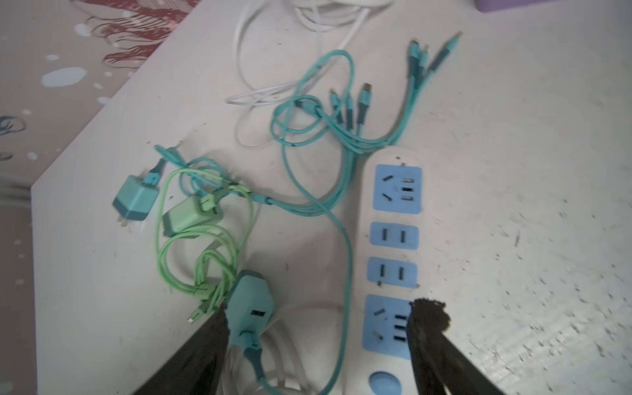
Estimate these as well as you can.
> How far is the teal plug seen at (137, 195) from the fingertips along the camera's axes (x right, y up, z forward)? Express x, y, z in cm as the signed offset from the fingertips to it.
-22.9, 4.8, 19.2
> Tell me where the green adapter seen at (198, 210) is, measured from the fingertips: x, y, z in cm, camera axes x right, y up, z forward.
-12.1, 3.3, 13.9
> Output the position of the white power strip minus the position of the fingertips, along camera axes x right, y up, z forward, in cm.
5.3, 0.1, 6.5
